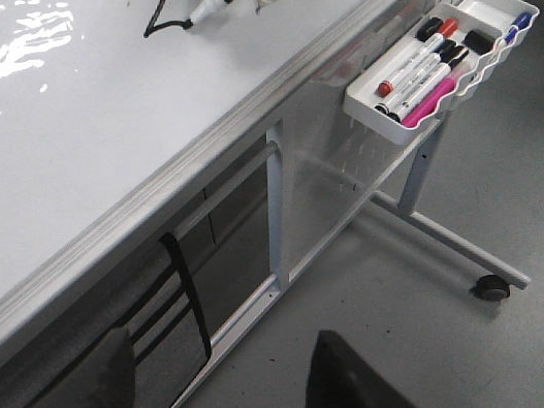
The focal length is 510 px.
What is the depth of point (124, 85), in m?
0.292
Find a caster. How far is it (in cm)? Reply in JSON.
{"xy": [490, 288], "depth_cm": 110.1}
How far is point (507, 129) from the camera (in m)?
1.375
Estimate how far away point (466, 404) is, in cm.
100.4
